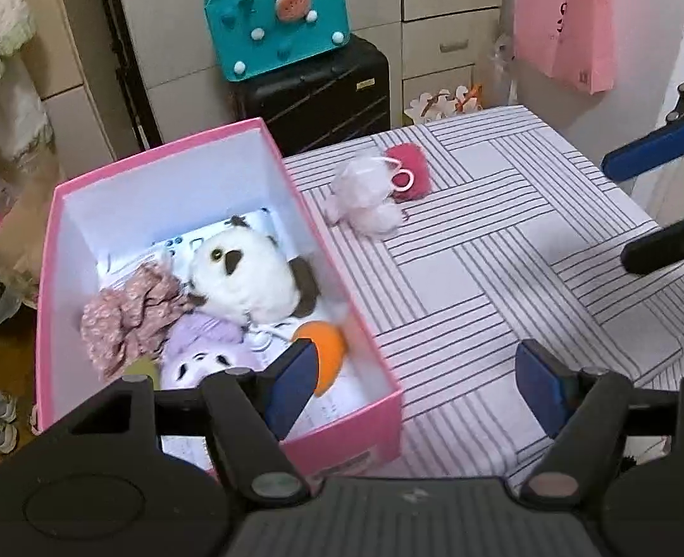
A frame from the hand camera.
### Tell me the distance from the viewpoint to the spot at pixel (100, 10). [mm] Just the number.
1044

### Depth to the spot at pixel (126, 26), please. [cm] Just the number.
90.4

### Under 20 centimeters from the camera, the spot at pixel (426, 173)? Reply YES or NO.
NO

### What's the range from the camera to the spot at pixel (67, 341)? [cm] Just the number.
30.2

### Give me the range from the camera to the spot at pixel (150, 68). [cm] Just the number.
98.8

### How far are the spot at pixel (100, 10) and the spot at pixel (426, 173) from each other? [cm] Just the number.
116.0

